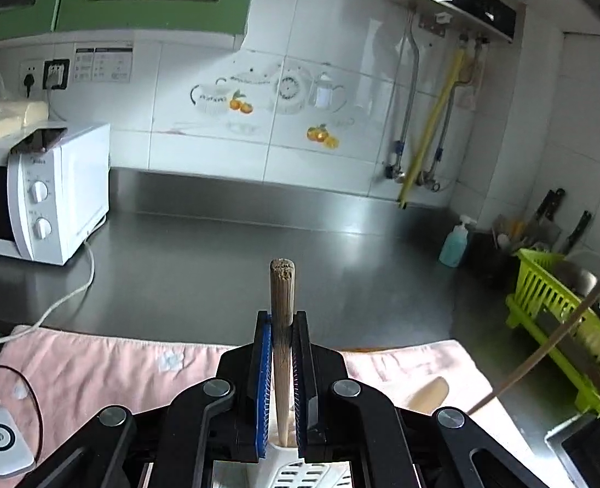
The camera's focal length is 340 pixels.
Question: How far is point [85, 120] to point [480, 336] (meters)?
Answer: ~1.142 meters

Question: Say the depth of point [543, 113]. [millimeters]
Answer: Looks like 842 millimeters.

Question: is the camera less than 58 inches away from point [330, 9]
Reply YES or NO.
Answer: YES.

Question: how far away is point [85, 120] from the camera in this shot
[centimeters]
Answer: Close to 74.9 centimeters.

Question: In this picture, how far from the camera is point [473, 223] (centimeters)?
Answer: The camera is 95.7 centimeters from point [473, 223].

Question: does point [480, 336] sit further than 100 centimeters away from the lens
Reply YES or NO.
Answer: NO.

